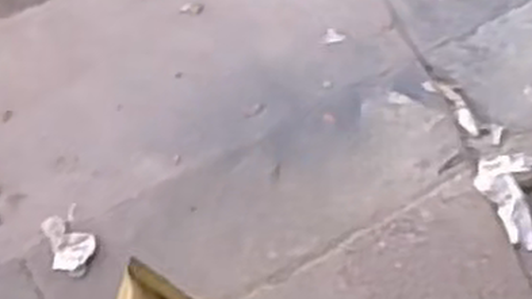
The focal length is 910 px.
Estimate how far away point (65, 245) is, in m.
1.792
